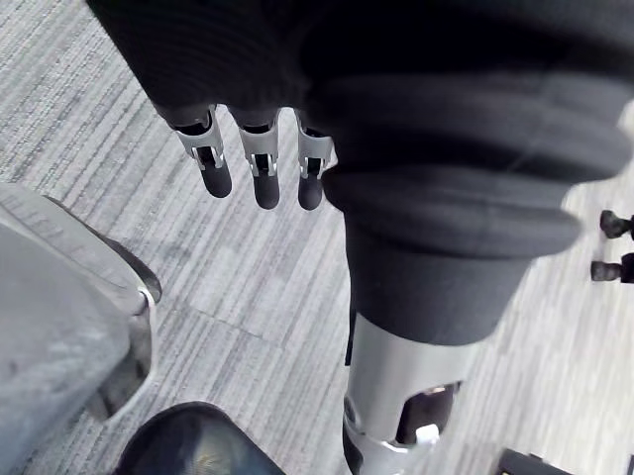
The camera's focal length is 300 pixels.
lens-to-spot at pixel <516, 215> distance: 0.054 metres
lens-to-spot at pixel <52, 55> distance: 0.344 metres
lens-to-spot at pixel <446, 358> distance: 0.068 metres
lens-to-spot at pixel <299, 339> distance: 0.541 metres
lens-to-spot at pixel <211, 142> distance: 0.134 metres
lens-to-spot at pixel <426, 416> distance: 0.076 metres
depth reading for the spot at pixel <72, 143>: 0.357 metres
